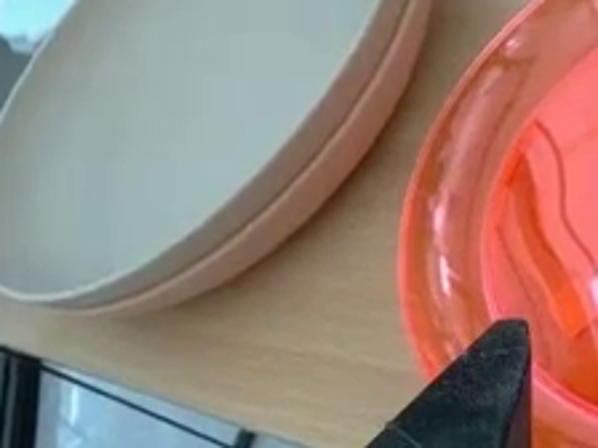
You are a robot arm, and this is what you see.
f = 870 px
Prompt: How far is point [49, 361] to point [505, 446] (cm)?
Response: 28.3

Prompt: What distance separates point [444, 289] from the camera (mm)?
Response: 211

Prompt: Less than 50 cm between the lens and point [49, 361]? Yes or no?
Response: Yes.

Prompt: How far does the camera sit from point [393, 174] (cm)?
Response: 26.0

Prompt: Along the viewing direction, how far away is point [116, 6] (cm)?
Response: 38.3

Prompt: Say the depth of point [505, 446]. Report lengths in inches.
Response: 2.8

